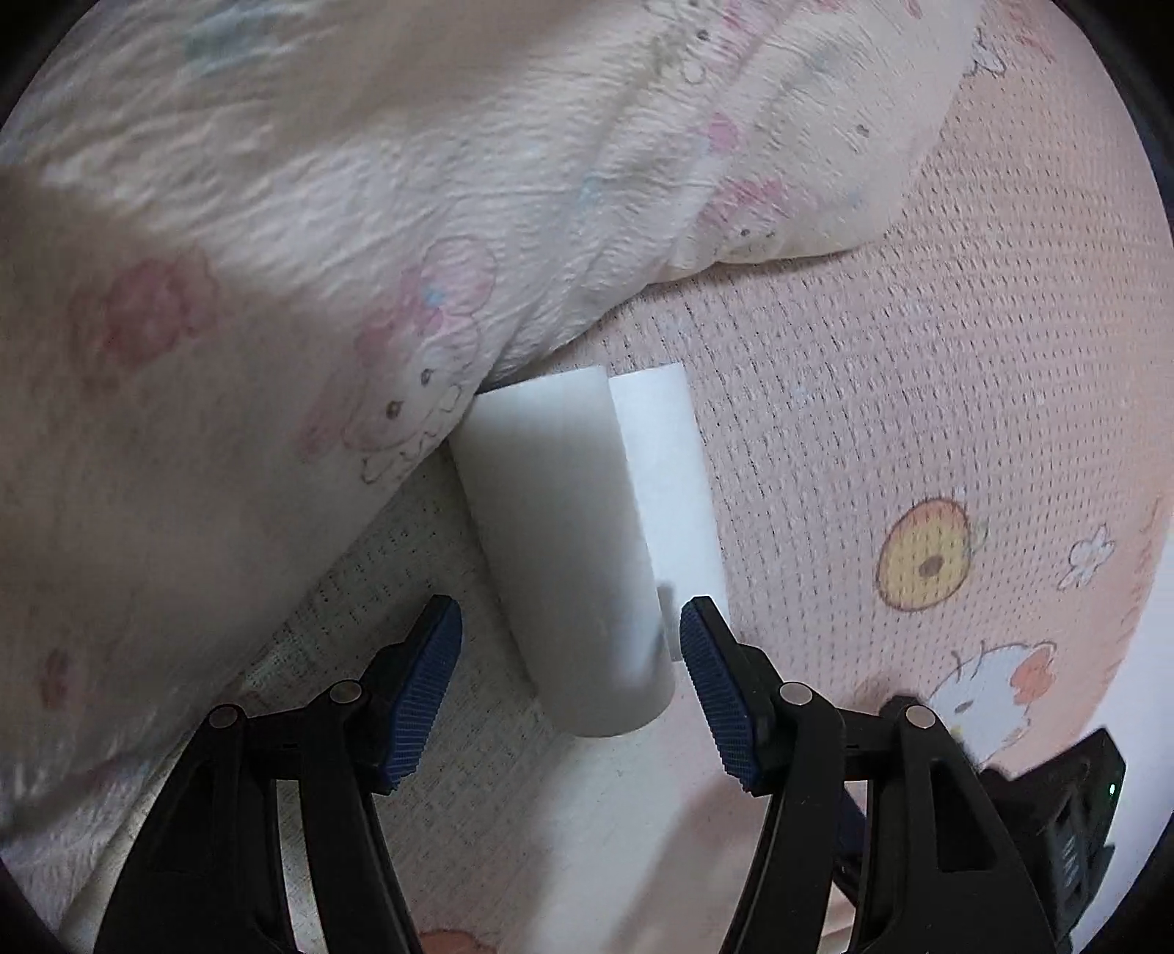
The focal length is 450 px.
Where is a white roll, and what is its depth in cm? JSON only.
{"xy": [540, 455], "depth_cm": 10.5}
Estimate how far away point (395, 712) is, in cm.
7.1
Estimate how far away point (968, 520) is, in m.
0.184
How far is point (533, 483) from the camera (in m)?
0.107
